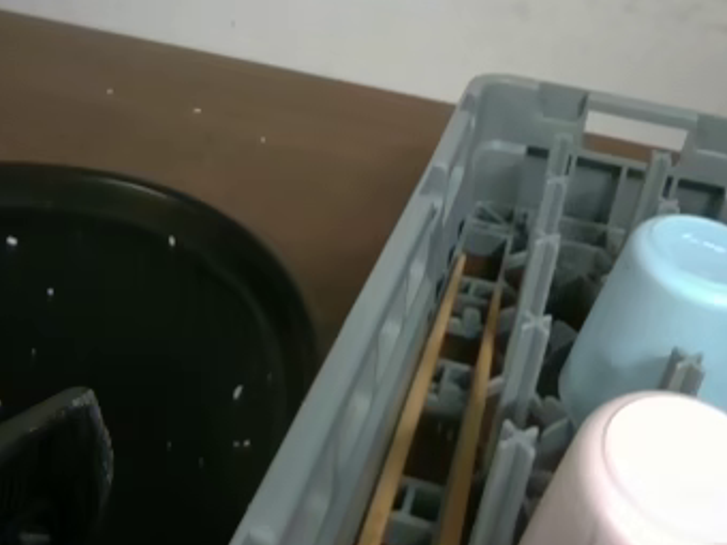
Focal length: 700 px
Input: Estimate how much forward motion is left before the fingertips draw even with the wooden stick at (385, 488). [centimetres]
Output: 11.4 cm.
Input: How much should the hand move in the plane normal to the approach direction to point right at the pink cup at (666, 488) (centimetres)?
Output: 5.6 cm right, 6.8 cm down.
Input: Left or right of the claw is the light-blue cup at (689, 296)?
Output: Right.
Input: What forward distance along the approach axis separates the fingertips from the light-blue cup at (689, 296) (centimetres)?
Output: 13.1 cm.
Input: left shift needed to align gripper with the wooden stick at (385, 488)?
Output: Yes.
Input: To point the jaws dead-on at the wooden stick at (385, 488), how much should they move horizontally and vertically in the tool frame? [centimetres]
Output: 1.9 cm left, 14.3 cm down.
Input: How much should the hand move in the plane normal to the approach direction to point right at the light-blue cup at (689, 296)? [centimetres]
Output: 8.8 cm right, 6.8 cm down.
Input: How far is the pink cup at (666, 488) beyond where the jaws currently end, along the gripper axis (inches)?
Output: 2.0 in.
